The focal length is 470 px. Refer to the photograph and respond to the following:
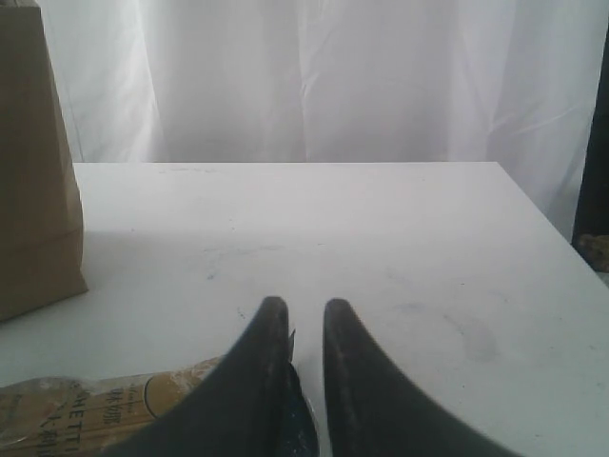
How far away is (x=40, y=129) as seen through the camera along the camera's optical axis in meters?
0.373

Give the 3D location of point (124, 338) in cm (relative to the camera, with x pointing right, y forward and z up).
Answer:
(-15.2, 41.0, -11.8)

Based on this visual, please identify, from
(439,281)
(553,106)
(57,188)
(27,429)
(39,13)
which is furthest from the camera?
(553,106)

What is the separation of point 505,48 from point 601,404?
50.7 centimetres

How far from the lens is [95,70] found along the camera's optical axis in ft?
2.590

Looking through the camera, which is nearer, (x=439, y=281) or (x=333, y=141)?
(x=439, y=281)

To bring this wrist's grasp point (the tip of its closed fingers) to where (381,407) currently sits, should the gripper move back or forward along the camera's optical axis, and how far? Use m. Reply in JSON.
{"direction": "back", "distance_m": 0.049}

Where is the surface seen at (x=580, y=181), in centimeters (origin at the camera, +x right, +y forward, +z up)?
(44.4, 75.1, 3.3)

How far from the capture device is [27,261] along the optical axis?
0.412m

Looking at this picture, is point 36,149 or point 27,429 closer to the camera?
point 27,429

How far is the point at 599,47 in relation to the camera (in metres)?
0.660

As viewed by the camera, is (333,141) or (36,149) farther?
(333,141)

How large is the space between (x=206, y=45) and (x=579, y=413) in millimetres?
658

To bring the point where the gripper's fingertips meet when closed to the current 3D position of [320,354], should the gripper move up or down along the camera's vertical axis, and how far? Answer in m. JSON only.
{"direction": "down", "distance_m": 0.090}

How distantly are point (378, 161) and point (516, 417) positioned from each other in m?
0.506

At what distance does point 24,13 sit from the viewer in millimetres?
326

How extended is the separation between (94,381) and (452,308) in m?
0.305

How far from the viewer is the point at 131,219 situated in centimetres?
60.2

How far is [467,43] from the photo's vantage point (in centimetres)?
68.5

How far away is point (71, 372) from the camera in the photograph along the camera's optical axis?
37.6cm

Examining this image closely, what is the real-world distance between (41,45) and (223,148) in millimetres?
473

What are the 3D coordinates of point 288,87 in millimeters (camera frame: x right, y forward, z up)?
(-18, 750, 183)

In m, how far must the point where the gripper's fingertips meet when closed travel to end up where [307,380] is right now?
0.264

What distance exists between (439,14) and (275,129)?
0.301 m

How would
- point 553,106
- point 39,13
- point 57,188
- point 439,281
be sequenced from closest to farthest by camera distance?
point 39,13 → point 57,188 → point 439,281 → point 553,106

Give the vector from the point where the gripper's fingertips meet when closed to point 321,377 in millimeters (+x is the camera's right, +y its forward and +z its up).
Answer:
(16, 245, -101)

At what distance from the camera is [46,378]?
360 mm
